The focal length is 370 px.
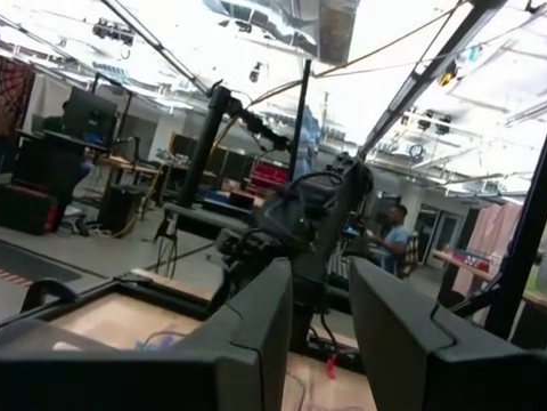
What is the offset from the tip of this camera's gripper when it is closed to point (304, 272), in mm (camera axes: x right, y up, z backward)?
(45, -105, -584)

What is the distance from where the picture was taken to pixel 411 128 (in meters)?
5.07

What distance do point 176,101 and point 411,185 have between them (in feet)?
11.76

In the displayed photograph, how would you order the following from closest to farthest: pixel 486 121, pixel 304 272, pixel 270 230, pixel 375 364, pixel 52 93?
pixel 375 364
pixel 270 230
pixel 304 272
pixel 486 121
pixel 52 93

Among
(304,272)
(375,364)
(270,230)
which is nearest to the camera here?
(375,364)

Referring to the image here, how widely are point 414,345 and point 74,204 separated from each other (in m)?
5.50

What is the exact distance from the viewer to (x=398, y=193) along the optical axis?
5.17 metres

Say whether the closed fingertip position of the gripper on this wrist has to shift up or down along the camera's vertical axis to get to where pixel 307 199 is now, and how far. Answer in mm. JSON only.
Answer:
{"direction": "up", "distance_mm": 30}

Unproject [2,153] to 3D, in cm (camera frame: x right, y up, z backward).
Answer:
(-379.3, 72.7, -529.6)

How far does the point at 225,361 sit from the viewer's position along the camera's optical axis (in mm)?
39

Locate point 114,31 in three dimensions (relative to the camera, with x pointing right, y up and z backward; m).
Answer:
(-2.183, 2.392, -5.158)

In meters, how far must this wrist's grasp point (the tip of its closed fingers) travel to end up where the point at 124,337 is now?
0.56

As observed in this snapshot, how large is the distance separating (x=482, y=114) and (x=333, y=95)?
1.99 meters

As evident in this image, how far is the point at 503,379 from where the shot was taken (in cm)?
4.1

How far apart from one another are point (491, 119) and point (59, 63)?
607.8 cm

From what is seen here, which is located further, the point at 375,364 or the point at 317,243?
the point at 317,243

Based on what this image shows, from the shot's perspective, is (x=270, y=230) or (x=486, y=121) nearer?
(x=270, y=230)

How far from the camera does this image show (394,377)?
0.07 metres

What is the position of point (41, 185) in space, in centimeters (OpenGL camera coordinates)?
(-251.0, 21.6, -407.9)

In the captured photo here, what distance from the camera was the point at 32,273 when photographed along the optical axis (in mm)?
2920

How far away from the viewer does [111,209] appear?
192.37 inches

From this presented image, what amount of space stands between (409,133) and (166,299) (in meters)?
4.98

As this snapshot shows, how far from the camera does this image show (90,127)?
4.47m

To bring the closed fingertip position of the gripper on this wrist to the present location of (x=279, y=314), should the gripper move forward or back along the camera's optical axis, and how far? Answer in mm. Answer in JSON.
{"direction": "back", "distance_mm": 34}

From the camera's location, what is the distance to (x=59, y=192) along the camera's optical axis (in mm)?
4114

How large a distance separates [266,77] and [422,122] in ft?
7.31

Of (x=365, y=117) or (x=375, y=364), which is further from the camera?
(x=365, y=117)
